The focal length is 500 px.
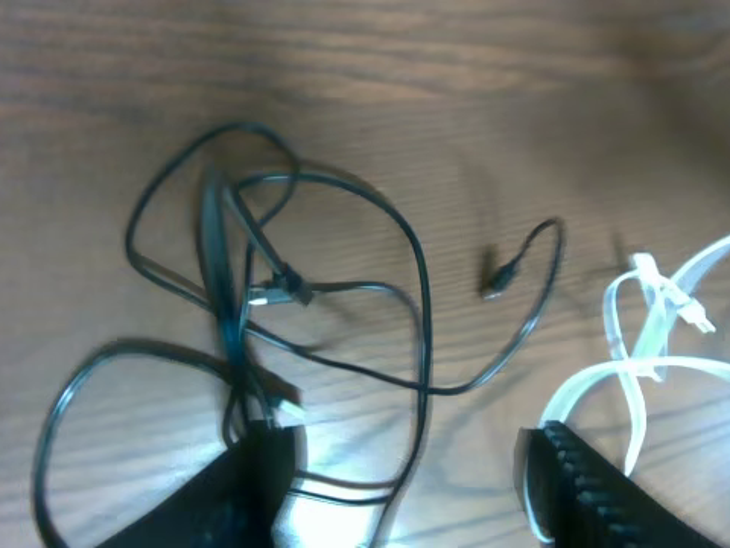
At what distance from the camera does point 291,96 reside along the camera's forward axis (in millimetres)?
284

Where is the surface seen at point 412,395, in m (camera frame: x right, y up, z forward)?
(0.028, -0.071, 0.287)

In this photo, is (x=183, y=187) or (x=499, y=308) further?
(x=499, y=308)

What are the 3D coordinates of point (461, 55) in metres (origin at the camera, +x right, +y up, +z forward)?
(0.063, 0.141, 0.313)

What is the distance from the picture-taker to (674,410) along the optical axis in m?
0.334

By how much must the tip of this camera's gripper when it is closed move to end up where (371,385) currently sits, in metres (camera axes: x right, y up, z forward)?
(-0.004, -0.030, 0.187)

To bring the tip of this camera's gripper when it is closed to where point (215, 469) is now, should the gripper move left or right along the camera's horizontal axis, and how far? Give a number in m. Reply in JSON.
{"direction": "left", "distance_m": 0.030}

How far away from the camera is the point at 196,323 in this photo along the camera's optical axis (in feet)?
0.861

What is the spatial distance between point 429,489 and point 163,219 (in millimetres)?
209

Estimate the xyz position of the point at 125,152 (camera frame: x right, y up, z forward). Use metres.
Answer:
(-0.120, 0.061, 0.260)

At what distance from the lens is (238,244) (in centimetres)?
27.0

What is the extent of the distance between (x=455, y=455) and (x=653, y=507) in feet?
0.801

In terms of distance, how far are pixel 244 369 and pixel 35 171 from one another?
137mm

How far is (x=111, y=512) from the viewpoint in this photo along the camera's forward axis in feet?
0.807

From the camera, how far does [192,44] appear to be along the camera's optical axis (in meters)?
0.273

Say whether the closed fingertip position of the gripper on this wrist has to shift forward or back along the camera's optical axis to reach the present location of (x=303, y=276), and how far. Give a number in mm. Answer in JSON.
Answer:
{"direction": "forward", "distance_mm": 182}

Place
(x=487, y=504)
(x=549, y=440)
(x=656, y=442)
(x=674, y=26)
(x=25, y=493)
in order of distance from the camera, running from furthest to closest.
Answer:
(x=674, y=26)
(x=656, y=442)
(x=487, y=504)
(x=25, y=493)
(x=549, y=440)

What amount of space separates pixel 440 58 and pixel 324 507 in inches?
10.82

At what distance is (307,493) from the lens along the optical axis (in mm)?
269

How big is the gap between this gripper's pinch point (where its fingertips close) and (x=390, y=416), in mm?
194

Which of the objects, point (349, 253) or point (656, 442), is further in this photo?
point (656, 442)

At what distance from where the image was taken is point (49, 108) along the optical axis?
254 millimetres

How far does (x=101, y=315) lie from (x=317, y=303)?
10.5 cm

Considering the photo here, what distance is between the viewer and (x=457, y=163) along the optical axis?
1.005ft

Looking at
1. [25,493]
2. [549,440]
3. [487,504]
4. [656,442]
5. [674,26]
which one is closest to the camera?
[549,440]

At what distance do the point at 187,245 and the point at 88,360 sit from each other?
2.79 inches

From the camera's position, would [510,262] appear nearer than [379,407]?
No
